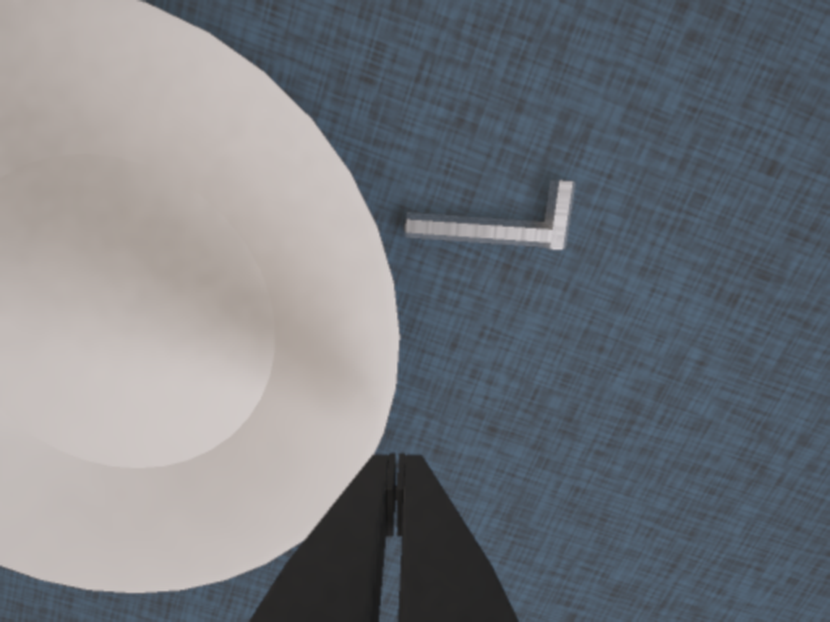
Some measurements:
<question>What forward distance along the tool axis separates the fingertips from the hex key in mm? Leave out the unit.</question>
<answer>32</answer>
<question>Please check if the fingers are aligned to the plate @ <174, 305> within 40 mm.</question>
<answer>no</answer>
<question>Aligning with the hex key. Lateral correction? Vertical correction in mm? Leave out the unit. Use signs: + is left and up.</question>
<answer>(-28, +56)</answer>
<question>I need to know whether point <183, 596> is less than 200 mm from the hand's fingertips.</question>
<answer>yes</answer>
